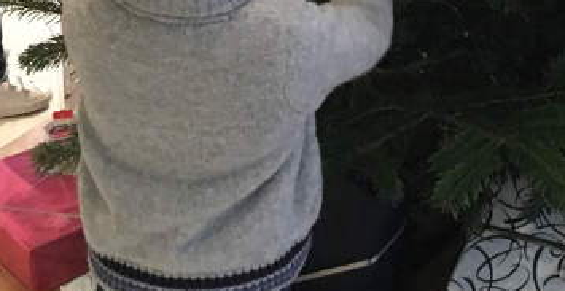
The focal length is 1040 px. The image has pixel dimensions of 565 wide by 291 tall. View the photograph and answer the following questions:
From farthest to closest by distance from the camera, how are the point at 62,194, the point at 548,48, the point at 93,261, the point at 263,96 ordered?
the point at 62,194, the point at 548,48, the point at 93,261, the point at 263,96

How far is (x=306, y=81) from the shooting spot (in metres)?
0.87

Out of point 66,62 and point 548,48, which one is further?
point 66,62

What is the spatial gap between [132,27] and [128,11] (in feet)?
0.05

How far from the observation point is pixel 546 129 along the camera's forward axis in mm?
967

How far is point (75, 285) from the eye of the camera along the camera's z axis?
1.33m

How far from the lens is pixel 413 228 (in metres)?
1.45

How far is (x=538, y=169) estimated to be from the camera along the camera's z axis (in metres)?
0.94

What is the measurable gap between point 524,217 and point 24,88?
3.51 ft

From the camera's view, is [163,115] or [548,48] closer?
[163,115]

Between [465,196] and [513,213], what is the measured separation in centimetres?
34

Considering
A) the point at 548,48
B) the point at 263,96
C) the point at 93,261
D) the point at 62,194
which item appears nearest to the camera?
the point at 263,96

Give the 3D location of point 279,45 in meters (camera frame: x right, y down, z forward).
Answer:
(0.00, -0.08, 0.85)

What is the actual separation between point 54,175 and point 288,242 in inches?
24.2

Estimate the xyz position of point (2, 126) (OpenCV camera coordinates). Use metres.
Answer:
(-0.51, -0.04, 1.90)

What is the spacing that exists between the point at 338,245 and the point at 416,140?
0.54ft

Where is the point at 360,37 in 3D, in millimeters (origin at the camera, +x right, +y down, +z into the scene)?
(67, -93, 895)

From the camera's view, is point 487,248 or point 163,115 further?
point 487,248

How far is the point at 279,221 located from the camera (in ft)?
3.15

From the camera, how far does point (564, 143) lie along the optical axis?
37.1 inches

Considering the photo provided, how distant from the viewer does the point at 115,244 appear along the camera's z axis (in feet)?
3.20

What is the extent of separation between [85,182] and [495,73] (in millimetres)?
486

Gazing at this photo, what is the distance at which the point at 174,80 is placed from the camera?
0.86m
